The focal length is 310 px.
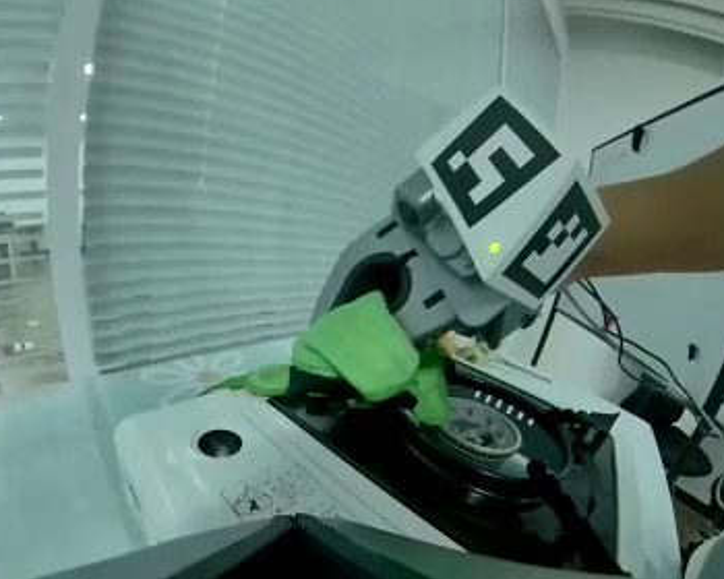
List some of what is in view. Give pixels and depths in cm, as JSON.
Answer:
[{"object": "burner", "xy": [497, 439], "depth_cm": 20.2}]

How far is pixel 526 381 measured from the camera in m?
0.530

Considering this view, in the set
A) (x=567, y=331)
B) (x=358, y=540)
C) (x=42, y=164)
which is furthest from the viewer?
(x=567, y=331)

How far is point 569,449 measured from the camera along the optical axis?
7.45 inches

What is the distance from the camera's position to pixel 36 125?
0.655 ft

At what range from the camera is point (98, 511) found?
0.125 m

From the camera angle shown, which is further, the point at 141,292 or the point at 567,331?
the point at 567,331

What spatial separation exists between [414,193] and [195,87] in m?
0.335

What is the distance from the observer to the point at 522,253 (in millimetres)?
142

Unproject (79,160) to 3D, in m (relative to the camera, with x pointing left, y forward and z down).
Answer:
(0.265, 0.231, -0.148)

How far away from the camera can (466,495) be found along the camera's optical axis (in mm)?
141

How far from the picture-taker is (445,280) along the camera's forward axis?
185 millimetres

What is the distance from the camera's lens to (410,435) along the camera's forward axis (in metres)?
0.176

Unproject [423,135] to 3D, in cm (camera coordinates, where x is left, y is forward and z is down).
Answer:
(-14.5, 71.9, -34.9)

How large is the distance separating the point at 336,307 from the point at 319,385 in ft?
0.198

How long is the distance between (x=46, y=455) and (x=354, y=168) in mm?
606

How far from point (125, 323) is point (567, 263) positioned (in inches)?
17.10

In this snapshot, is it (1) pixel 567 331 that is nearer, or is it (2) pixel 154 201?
(2) pixel 154 201
